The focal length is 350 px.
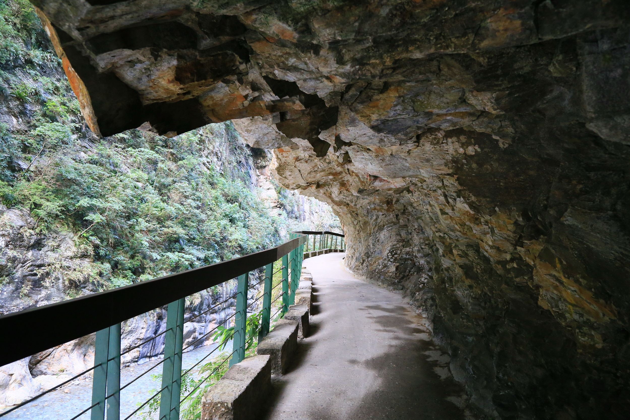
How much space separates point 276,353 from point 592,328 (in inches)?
98.1

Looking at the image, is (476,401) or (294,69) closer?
(294,69)

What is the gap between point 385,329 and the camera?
524 centimetres

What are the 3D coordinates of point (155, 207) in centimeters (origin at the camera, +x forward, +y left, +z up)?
(1064, 486, 8)

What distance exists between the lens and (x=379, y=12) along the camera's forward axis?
174 centimetres

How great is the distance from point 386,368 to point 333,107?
283 centimetres

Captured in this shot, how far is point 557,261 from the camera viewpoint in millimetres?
2420

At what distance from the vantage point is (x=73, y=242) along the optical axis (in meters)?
8.29

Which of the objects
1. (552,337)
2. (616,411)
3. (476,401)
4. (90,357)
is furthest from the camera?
(90,357)

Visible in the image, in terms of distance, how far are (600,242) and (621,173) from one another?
0.40m

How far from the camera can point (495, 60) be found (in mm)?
2027

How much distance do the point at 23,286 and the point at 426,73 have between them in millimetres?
8600

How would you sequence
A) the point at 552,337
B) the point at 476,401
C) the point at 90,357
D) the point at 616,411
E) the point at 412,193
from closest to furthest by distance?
the point at 616,411 < the point at 552,337 < the point at 476,401 < the point at 412,193 < the point at 90,357

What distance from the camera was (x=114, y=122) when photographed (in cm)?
237

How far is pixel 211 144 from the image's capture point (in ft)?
53.2

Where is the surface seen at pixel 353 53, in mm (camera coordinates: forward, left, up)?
(2102, -232, 942)

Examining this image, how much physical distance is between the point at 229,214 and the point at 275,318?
31.3 ft

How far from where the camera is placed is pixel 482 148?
118 inches

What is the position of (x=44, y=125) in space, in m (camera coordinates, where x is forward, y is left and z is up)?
(9.28, 7.16, 2.25)

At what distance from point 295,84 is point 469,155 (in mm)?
1666

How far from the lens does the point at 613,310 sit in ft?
6.69

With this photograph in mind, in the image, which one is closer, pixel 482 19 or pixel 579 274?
pixel 482 19

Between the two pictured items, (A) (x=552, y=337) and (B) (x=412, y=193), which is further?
(B) (x=412, y=193)
